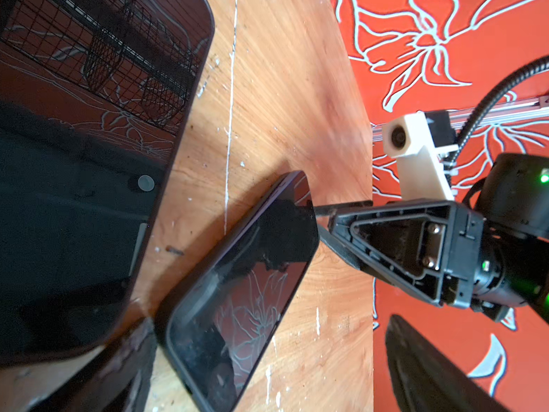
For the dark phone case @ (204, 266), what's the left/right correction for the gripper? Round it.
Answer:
left: 3 cm
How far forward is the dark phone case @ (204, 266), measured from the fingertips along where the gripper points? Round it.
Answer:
~3 cm
